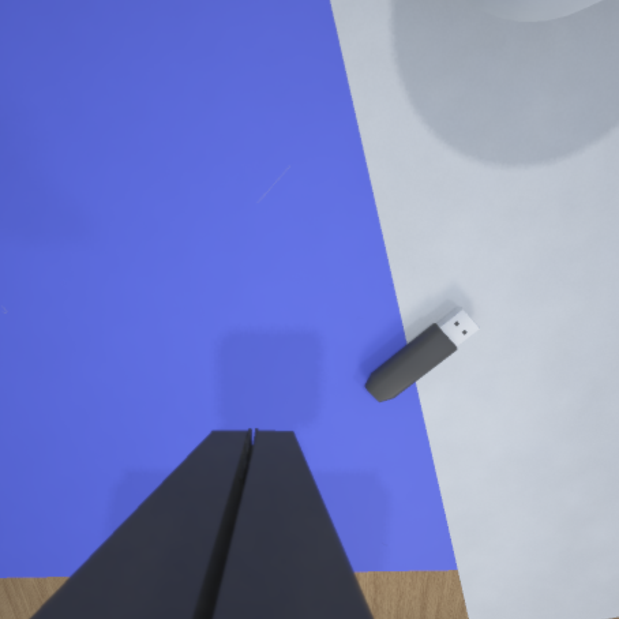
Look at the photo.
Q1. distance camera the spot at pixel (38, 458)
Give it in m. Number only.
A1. 0.210

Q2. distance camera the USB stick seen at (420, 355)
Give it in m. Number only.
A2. 0.182

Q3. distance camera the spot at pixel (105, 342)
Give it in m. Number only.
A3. 0.189

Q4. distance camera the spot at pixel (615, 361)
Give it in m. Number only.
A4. 0.194

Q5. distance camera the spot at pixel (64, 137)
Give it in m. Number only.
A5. 0.161

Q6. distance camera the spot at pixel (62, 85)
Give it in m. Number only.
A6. 0.155

